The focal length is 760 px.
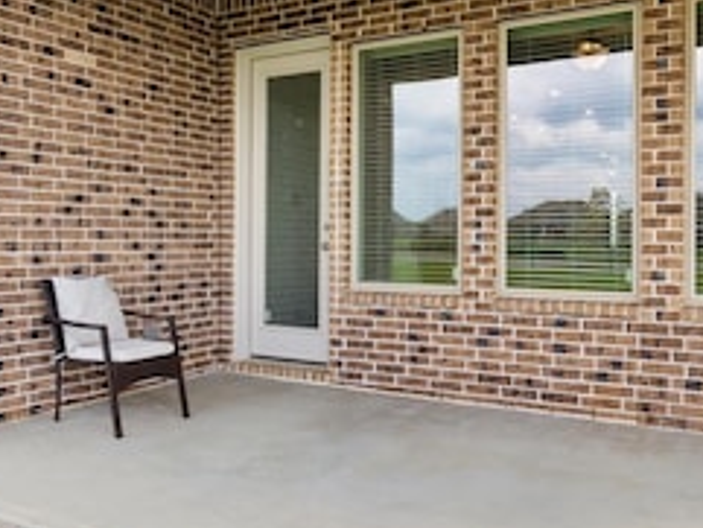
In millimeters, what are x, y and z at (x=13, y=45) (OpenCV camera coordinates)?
(-2016, -1312, 4397)

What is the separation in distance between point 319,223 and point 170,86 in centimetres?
152

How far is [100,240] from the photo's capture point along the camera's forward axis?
16.6 ft

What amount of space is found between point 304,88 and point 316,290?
1574 millimetres

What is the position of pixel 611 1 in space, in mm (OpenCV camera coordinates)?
(1562, -1602, 4564)

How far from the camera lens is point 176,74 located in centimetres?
567

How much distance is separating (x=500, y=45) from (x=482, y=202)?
3.41ft

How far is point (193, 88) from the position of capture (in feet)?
19.2

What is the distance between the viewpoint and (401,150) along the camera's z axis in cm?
545

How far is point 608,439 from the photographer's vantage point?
4246mm

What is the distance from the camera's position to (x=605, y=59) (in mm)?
4676

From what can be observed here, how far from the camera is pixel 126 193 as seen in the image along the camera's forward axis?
5.25 metres

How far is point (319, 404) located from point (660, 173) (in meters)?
2.53

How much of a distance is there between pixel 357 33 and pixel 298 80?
683 mm

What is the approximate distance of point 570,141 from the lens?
4.82m

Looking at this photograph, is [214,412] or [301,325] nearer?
[214,412]

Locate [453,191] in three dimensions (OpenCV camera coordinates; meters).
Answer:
(0.69, -0.52, 5.23)

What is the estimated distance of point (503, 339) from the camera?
4.97 m

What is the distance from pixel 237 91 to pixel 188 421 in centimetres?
277
